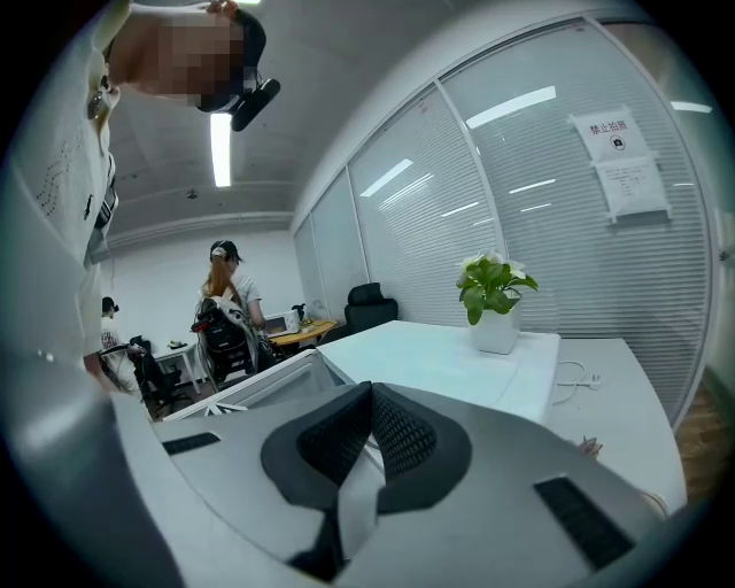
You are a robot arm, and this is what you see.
### So how far away from us is the potted plant located at <495, 286> in this picture in cm? Number only.
19

### Find the real distance, not the image one, between the potted plant located at <495, 286> and the spot at <252, 163>. Use cm. Number only.
402

### Can you tell how far the spot at <358, 137> is from the camera in cm? Number only.
135

### Which object lies further away from the lens, the spot at <252, 163> or the spot at <341, 157>?
spot at <252, 163>

### in the picture how much farther away the spot at <246, 168> is than the spot at <365, 272>
Use cm. Number only.
72

### Out of the spot at <466, 384> and the spot at <462, 216>, which one is the farther away?
spot at <462, 216>

### What is the direct line distance between the spot at <466, 384> and the spot at <365, 272> in cm? Number only.
159

### In three-dimensional space, how far apart are the spot at <462, 216> and the spot at <358, 137> in cm? Number only.
136

